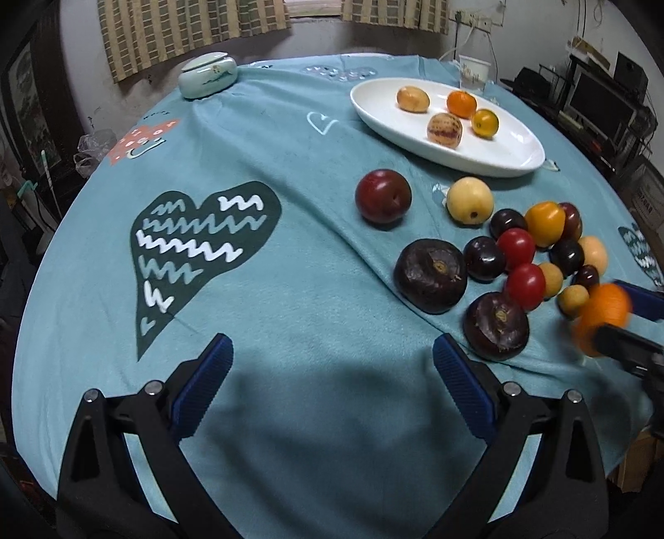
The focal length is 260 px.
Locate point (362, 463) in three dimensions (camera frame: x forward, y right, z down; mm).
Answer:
(95, 15, 97)

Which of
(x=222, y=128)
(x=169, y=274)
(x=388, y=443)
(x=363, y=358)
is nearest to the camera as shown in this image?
(x=388, y=443)

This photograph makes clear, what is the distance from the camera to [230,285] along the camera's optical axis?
154mm

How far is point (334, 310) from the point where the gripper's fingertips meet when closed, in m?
0.017

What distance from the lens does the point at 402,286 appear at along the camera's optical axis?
5.32 inches

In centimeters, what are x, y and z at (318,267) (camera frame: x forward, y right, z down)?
(16.2, -0.9, 0.2)

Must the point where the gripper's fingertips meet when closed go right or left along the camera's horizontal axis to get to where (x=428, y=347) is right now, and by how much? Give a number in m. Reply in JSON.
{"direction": "right", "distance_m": 0.054}

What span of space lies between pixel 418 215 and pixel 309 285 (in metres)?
0.102

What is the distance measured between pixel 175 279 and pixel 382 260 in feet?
0.471

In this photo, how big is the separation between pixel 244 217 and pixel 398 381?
0.158 meters

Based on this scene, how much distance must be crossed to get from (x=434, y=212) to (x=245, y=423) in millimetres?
195

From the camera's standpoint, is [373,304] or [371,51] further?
[371,51]

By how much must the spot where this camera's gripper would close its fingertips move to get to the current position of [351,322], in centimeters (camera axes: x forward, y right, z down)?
(1.0, 1.1, -0.1)

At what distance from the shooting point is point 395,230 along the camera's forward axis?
18.1 cm

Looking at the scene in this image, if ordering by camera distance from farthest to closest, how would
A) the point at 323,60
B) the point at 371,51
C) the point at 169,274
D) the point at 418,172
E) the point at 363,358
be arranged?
the point at 371,51 > the point at 323,60 > the point at 418,172 > the point at 169,274 > the point at 363,358

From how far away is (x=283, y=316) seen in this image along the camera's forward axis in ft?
0.469

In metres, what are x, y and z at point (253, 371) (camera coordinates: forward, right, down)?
(0.125, -0.043, 0.058)

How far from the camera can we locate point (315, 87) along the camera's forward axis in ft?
1.190

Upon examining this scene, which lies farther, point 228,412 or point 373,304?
point 373,304

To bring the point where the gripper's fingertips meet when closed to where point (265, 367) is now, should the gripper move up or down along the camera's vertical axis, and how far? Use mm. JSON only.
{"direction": "down", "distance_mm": 21}

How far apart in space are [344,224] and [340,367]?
9.8 centimetres

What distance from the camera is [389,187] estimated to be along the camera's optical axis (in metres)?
0.162

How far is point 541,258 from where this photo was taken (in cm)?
16.2

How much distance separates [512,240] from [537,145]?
0.207 metres

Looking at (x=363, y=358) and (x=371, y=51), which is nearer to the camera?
(x=363, y=358)

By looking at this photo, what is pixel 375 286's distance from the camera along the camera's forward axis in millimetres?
154

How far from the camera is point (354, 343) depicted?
0.438ft
